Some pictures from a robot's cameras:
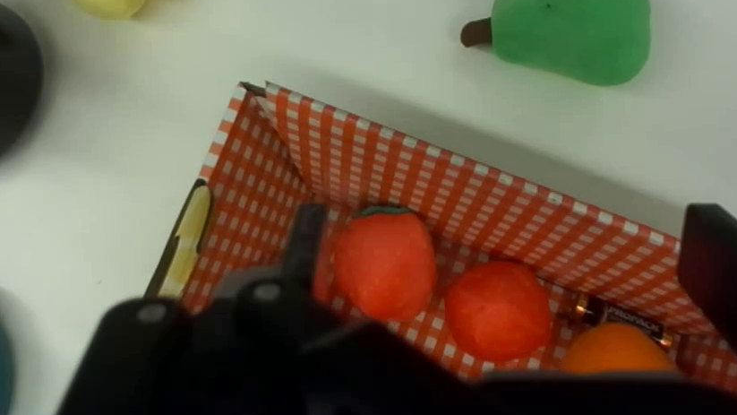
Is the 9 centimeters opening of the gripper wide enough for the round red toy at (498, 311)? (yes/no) Yes
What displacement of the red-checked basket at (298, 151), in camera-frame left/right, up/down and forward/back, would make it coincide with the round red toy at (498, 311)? 9.3 centimeters right, 7.3 centimeters down and 1.5 centimeters back
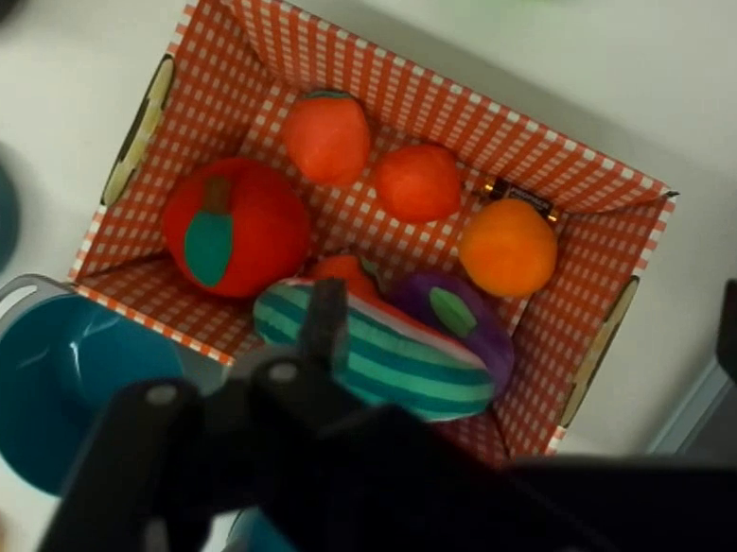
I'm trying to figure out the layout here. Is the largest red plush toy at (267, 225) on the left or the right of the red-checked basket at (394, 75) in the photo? Left
